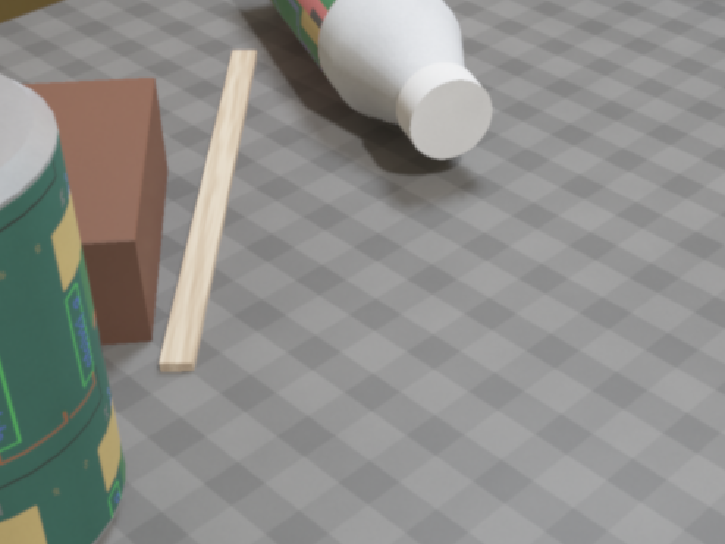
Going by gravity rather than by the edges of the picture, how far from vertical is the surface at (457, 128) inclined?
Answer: around 0 deg
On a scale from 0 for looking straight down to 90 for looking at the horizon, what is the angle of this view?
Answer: around 53 deg
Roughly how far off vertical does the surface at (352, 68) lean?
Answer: around 11 deg
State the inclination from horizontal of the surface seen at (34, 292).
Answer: around 90 deg
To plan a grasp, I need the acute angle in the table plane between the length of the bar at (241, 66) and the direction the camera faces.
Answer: around 3 deg
